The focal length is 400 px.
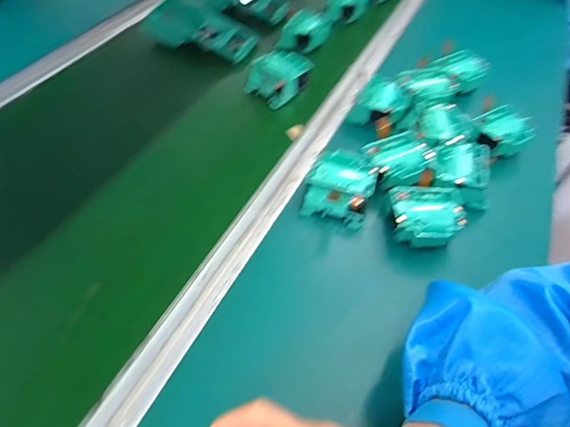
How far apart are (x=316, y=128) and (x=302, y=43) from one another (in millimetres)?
223

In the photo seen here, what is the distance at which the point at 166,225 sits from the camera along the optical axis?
0.900m

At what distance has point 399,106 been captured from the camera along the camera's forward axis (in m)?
0.564

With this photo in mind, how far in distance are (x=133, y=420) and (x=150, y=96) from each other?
644 millimetres

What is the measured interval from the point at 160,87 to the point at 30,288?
443 millimetres

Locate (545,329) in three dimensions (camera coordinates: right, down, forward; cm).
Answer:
(17.5, 7.8, 26.7)

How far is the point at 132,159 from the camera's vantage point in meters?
0.854

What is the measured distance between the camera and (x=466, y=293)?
0.935 feet

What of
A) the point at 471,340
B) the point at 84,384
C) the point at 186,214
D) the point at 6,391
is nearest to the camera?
the point at 471,340

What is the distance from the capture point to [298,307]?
18.30 inches

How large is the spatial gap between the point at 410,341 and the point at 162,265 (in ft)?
2.302

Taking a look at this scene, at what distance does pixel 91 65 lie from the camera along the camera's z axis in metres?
0.757

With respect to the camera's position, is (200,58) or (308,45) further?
(200,58)

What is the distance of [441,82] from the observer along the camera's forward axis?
0.597 metres

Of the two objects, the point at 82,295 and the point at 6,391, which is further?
the point at 82,295

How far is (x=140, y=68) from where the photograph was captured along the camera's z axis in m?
0.784

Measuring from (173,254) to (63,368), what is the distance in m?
0.294

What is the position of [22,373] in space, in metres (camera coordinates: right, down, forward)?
(-0.436, 0.265, 0.682)

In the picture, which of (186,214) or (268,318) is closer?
(268,318)

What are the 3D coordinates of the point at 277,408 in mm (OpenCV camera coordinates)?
(-4, 102, 210)

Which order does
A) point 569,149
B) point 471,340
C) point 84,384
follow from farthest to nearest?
point 569,149 > point 84,384 > point 471,340

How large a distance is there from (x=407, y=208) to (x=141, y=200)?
0.622 meters

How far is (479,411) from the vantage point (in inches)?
9.19
